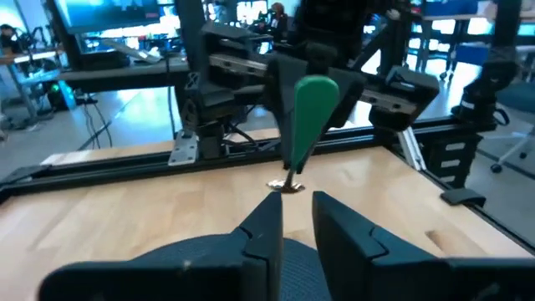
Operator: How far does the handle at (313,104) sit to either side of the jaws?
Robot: 0.3in to the right.
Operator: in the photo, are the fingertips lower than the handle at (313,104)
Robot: Yes.
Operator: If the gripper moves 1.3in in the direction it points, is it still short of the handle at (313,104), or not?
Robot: No.
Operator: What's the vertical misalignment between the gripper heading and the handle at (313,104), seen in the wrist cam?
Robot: 1.4in up.
